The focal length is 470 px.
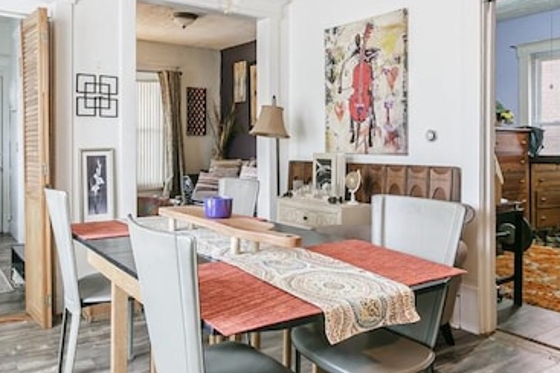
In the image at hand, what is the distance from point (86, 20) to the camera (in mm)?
3272

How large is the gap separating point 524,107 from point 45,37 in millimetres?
5933

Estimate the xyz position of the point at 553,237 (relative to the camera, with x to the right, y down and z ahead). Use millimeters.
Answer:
(3122, 564, 5990)

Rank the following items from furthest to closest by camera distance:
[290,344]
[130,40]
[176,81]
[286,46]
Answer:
[176,81], [286,46], [130,40], [290,344]

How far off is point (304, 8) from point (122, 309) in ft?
10.7

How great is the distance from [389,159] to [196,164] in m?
4.12

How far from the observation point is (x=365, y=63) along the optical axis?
384 centimetres

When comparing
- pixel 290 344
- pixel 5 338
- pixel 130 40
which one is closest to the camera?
pixel 290 344

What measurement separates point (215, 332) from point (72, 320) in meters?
1.36

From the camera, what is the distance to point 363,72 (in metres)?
3.86

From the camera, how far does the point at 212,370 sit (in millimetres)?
1587

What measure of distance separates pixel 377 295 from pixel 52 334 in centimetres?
238

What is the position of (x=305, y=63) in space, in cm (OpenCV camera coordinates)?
(23, -115, 436)

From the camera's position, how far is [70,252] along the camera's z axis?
6.98ft

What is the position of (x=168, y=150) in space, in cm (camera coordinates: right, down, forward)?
(-170, -55, 697)

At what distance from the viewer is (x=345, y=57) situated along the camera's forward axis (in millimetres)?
3966

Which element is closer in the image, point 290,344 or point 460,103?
point 290,344

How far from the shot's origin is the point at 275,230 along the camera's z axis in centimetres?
217

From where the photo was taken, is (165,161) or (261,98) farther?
(165,161)

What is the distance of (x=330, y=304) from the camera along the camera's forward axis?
1.38 metres

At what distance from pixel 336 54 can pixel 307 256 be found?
255cm

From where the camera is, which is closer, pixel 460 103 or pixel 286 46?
pixel 460 103

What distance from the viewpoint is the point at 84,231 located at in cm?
237
